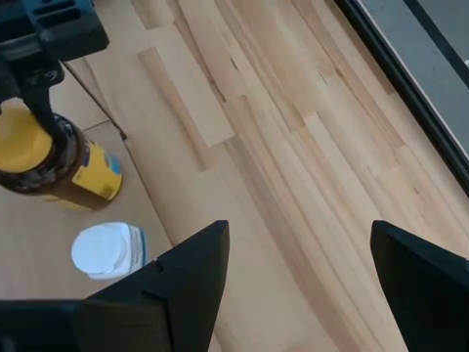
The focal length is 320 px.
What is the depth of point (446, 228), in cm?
44.2
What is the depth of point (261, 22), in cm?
49.7
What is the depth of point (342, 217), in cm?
42.9
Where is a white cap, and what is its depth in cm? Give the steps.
Location: (99, 245)
Edges: (100, 224), (100, 278)
Size in the image = 278 - 224 = 54 px
Actual size ≈ 4.5 cm
Distance from the camera = focal length * actual size / size in the image = 320 * 4.5 / 54 = 26.7 cm
